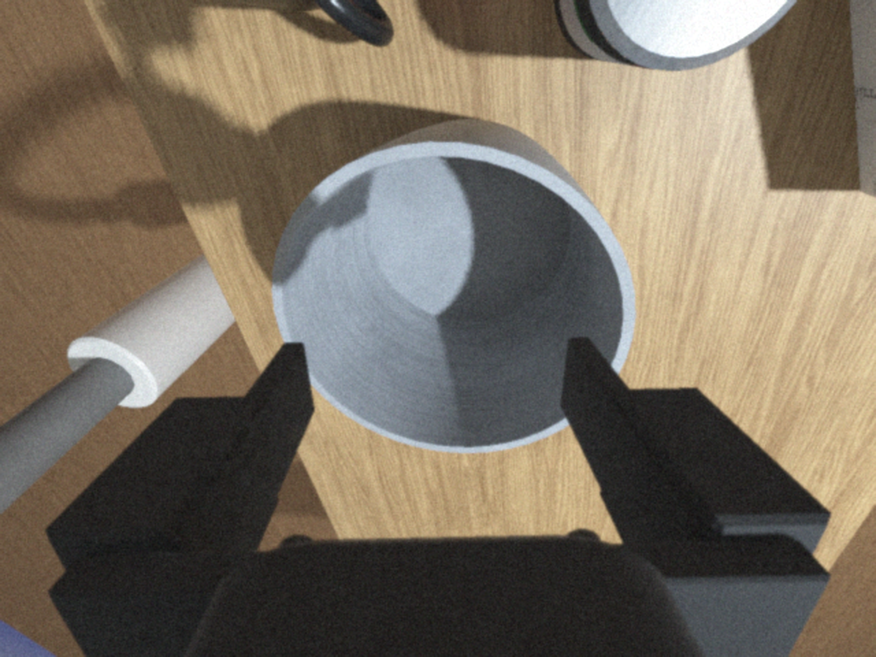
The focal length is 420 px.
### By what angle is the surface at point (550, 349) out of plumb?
roughly 4°

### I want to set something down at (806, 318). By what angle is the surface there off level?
roughly 0°

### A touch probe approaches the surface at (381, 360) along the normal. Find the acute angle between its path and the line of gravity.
roughly 86°

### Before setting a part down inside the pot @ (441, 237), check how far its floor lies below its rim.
roughly 12.0 cm

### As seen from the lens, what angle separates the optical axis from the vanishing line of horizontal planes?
roughly 55°

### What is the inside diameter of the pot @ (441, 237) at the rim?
roughly 15.8 cm

